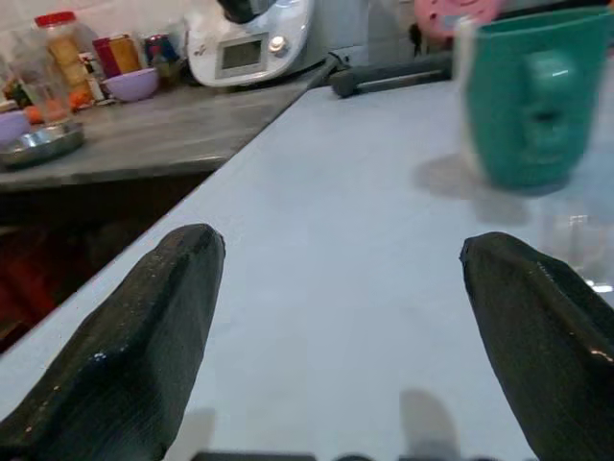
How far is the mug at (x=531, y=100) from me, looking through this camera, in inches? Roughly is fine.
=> Estimated at 8 inches.
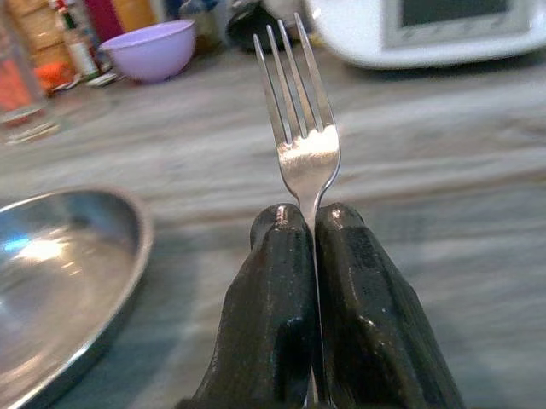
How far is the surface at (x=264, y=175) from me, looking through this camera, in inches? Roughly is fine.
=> Estimated at 10 inches.
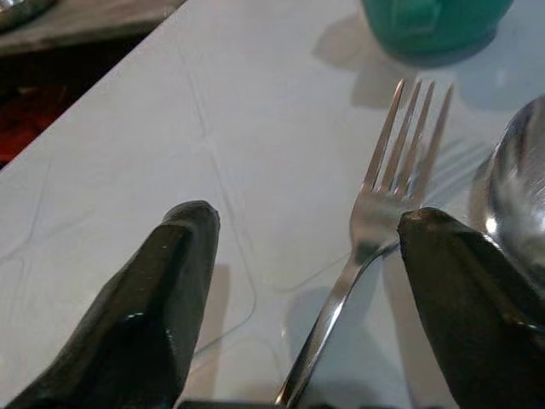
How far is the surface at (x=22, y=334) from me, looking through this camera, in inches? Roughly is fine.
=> Estimated at 6 inches.
